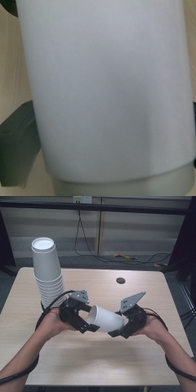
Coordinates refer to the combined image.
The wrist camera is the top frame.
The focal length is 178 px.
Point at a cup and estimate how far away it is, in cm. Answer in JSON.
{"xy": [107, 91], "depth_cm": 6.0}
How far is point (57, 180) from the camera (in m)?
0.071
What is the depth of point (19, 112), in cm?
8.3
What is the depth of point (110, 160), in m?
0.063
